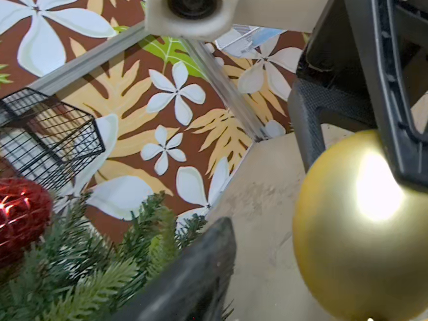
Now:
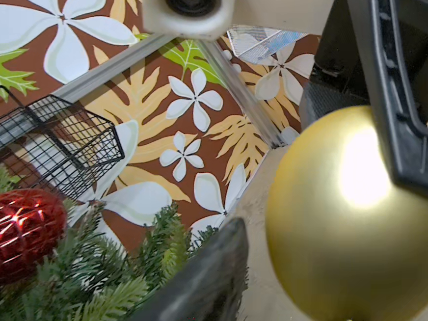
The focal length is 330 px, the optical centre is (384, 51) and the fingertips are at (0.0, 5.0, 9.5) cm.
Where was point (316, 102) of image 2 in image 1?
[306, 98]
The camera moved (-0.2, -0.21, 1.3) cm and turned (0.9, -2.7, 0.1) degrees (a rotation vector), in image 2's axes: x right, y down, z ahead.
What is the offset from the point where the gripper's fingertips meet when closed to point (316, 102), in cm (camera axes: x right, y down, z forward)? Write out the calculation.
In image 1: (306, 98)
Lens distortion: small
Corrected for the turn = (306, 98) rotated by (-0.9, 2.7, -0.1) degrees = (322, 103)
Disparity in x = 322 − 316 = 6 px, too small to triangulate
Depth by eye ≈ 15.3 cm
Right of the camera ≈ -3.1 cm
Down from the camera ≈ 2.2 cm
Offset = (right, down, depth) − fingertips = (-3.1, 2.2, 15.3) − (0.0, 5.0, 9.5) = (-3.1, -2.8, 5.8) cm
Between the fingers? no
